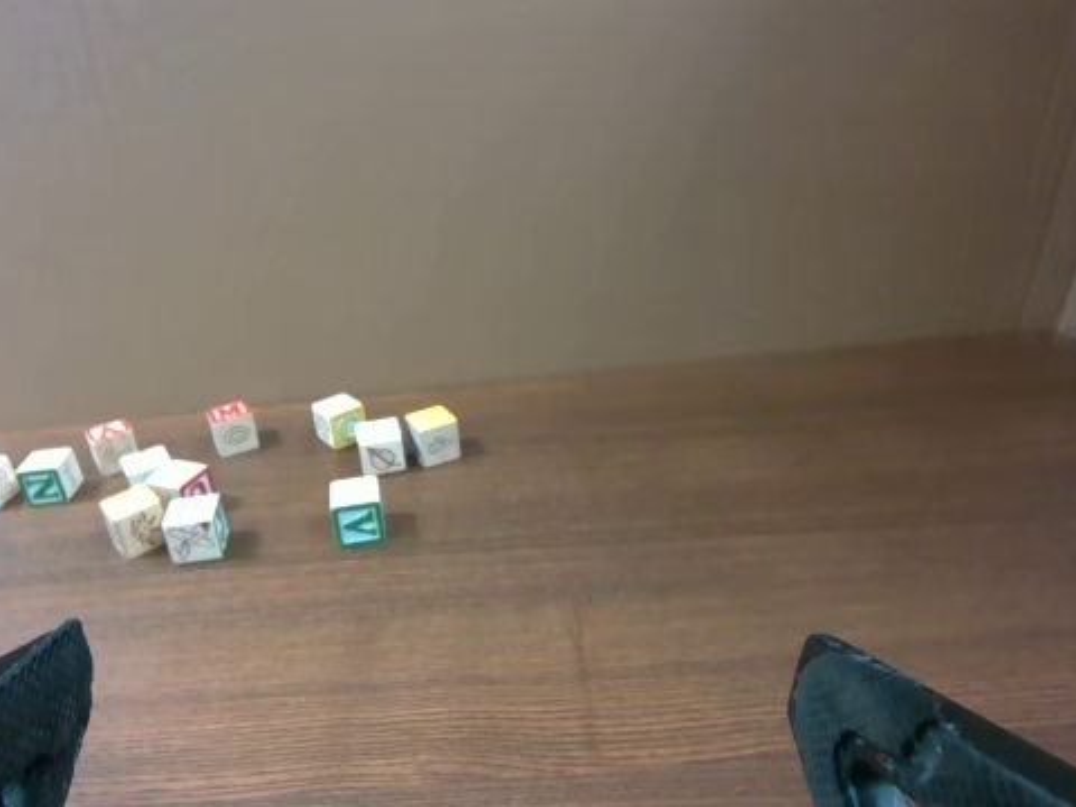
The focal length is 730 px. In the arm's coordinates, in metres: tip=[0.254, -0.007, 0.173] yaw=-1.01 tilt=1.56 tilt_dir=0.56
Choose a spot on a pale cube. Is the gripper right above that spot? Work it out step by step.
Pale cube: at (196, 523)
Where the gripper would land: below the image
Error right in the image ~ -0.163 m
Error up in the image ~ 0.287 m
Image right, in the arm's axes = (cos(yaw), sin(yaw)) = (cos(-1.01), sin(-1.01)) = (0.532, -0.847)
Image up, in the arm's axes = (-sin(yaw), cos(yaw)) = (0.847, 0.532)
Move = error right * image right + error up * image up = -0.163 * (0.532, -0.847) + 0.287 * (0.847, 0.532) = (0.156, 0.291) m
Target = tip + move = (0.254, -0.007) + (0.156, 0.291) = (0.410, 0.284) m
Length of the move = sqrt(0.156**2 + 0.291**2) = 0.330 m
Lined up (within 0.02 m)? 0.330 >= 0.02, so no
